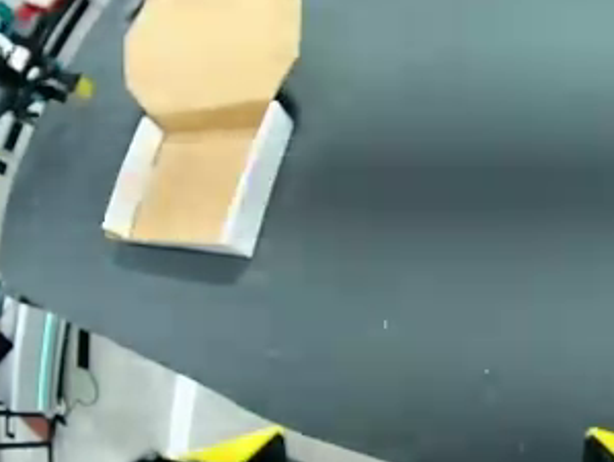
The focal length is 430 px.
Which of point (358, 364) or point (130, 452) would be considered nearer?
point (358, 364)

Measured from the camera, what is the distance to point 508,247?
301mm

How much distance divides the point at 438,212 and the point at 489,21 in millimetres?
219

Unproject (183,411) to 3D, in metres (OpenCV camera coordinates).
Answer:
(-0.440, 0.572, 1.309)

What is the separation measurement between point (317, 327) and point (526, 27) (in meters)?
0.350

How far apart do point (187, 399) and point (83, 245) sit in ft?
3.029

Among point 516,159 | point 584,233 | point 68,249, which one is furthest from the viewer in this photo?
point 68,249

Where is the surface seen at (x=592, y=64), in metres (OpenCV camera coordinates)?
(0.250, -0.164, 0.313)

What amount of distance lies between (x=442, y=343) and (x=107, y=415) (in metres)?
1.634

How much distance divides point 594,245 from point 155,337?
0.429m

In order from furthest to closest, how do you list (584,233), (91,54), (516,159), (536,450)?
(91,54), (516,159), (584,233), (536,450)

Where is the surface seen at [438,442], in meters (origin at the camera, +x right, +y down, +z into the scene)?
(0.091, 0.157, 0.281)

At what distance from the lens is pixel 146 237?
480 mm

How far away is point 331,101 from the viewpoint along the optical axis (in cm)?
42.2

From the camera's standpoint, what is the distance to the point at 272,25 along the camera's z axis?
1.206ft

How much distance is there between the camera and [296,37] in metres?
0.358

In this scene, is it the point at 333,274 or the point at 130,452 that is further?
the point at 130,452

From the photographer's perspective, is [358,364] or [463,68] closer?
[358,364]

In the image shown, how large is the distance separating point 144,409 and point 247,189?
1.326 meters

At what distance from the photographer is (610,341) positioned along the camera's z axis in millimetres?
244

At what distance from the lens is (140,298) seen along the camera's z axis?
46.3 centimetres

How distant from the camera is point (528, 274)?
28.7cm

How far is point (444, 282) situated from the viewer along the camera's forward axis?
31.5 centimetres
